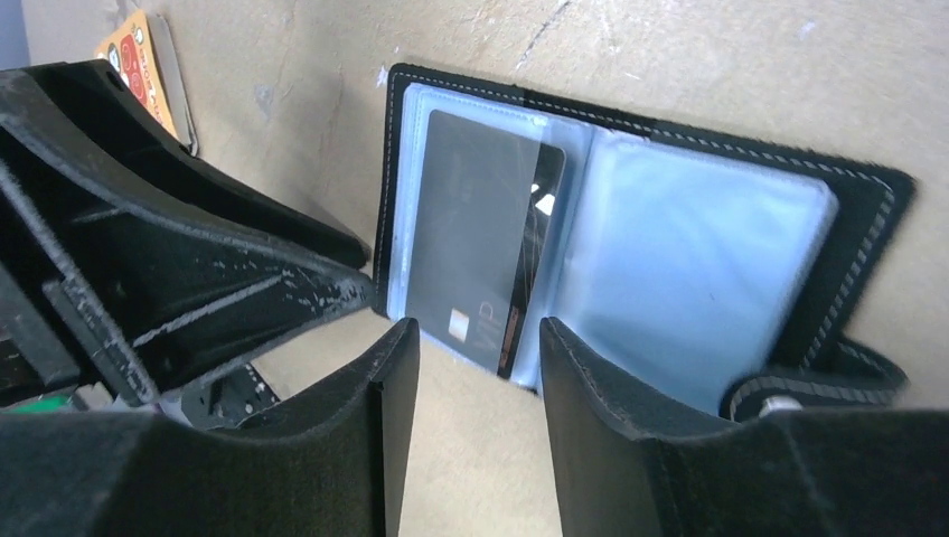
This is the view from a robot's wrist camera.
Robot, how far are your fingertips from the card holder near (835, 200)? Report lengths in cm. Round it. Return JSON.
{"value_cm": 10}
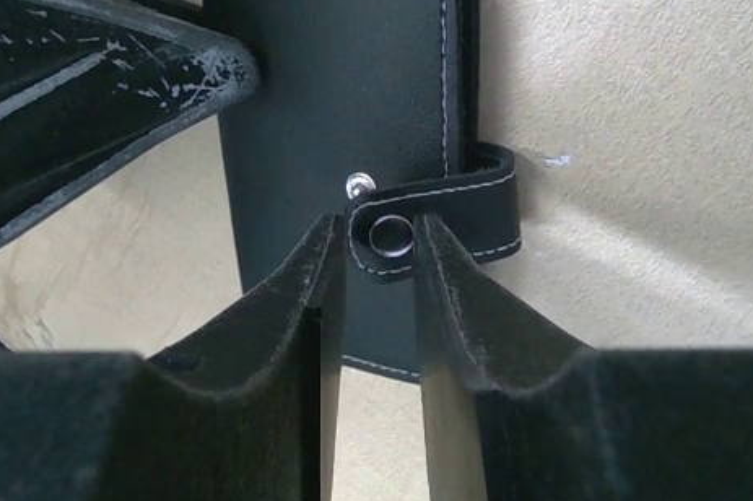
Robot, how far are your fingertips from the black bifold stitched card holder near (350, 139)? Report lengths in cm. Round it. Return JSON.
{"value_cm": 3}
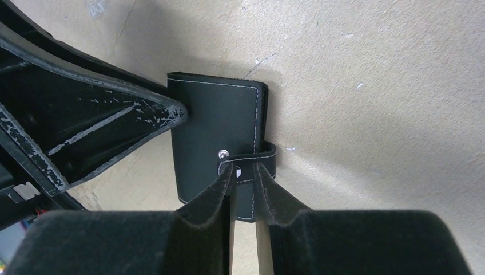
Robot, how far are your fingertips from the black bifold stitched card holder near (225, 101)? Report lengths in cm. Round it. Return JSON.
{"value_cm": 4}
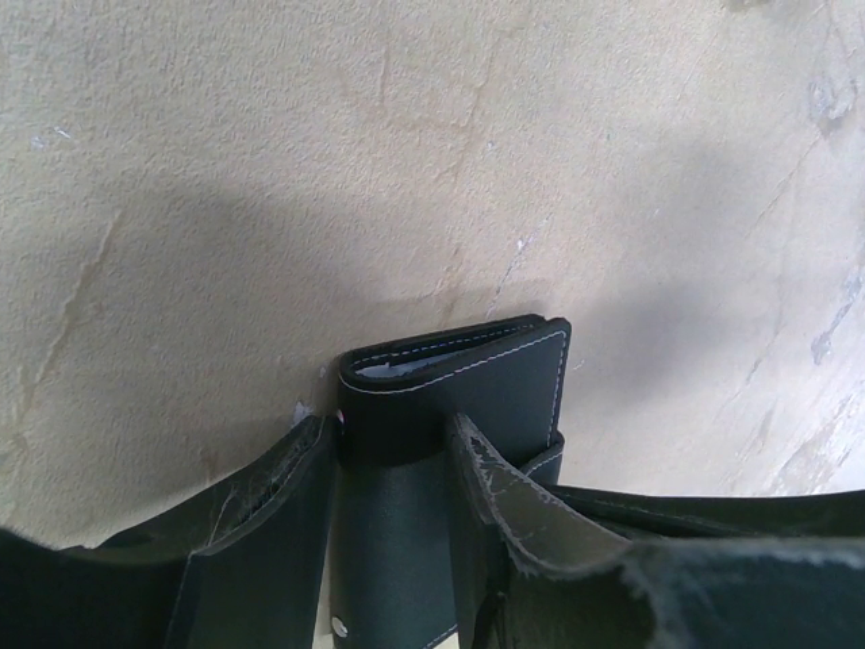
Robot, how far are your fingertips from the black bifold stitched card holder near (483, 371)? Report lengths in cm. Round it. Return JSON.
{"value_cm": 3}
